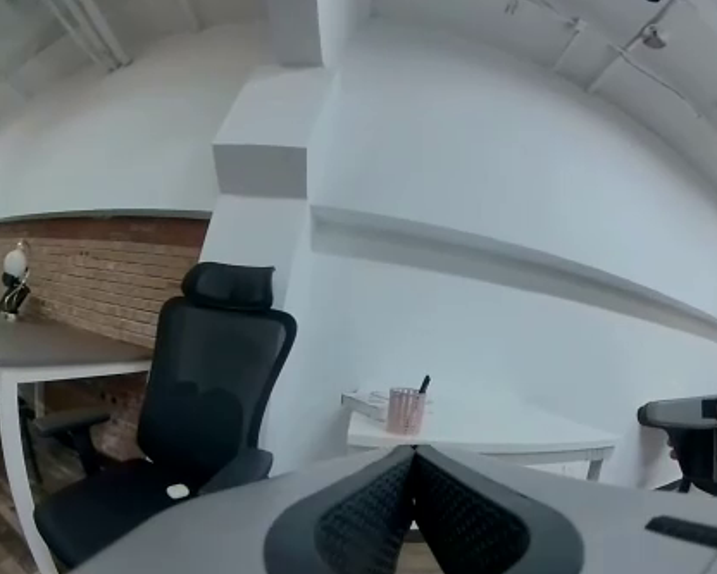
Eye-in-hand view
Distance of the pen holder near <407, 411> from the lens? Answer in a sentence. Relative to the camera, the pen holder near <407, 411> sits at a depth of 51.6 centimetres.
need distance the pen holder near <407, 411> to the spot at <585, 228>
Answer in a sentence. The vector from the pen holder near <407, 411> to the spot at <585, 228> has a length of 135.7 centimetres.
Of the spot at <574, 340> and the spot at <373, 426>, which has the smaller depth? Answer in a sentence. Of the two, the spot at <574, 340> and the spot at <373, 426>, the one nearest the camera is the spot at <373, 426>.
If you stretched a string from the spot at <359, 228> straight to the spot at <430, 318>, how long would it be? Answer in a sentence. Taking depth into account, the spot at <359, 228> and the spot at <430, 318> are 53.4 centimetres apart.
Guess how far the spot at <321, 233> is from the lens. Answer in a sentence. From the lens, the spot at <321, 233> is about 124.2 centimetres away.
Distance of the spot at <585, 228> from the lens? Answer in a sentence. From the lens, the spot at <585, 228> is about 105.5 centimetres away.
